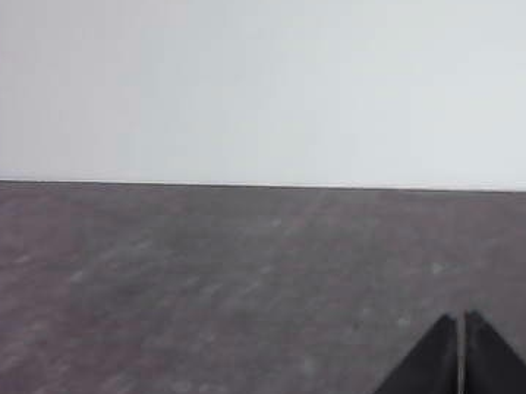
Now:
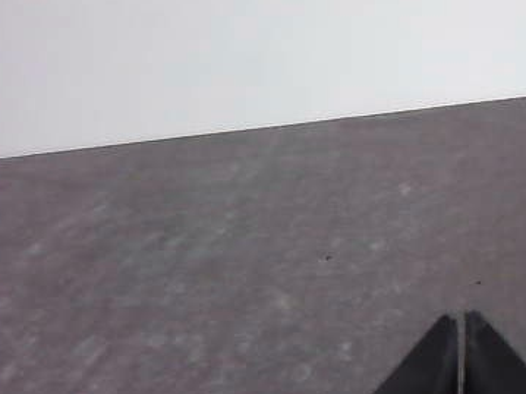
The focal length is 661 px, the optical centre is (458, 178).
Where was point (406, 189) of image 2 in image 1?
[438, 269]
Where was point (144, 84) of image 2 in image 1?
[204, 132]
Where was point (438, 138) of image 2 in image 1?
[474, 222]
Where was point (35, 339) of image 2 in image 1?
[67, 367]
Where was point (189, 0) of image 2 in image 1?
[260, 62]
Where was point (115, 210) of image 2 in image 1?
[157, 249]
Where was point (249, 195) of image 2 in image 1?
[287, 253]
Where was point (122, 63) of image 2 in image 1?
[187, 110]
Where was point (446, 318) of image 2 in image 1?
on the gripper
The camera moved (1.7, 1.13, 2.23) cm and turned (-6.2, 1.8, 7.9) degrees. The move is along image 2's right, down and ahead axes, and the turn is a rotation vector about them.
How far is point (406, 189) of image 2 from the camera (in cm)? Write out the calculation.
In image 1: (438, 269)
Lens distortion: small
Without the rotation = (438, 269) rotated by (6.2, -1.8, -7.9) degrees = (425, 200)
Shift in x = 425 - 406 = 19 px
Pixels from centre = 425 - 458 = -33 px
Depth = (focal length * move right - pixels from centre * move ahead) / shift = (661 * 1.7 - (-33) * 2.23) / 19 = (1123.7 - (-73.59)) / 19 = 1197.29 / 19 = 63.0 cm
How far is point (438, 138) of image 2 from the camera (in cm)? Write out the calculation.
In image 1: (474, 222)
Lens distortion: small
Without the rotation = (474, 222) rotated by (6.2, -1.8, -7.9) degrees = (454, 149)
Shift in x = 454 - 438 = 16 px
Pixels from centre = 454 - 458 = -4 px
Depth = (focal length * move right - pixels from centre * move ahead) / shift = (661 * 1.7 - (-4) * 2.23) / 16 = (1123.7 - (-8.92)) / 16 = 1132.62 / 16 = 70.8 cm
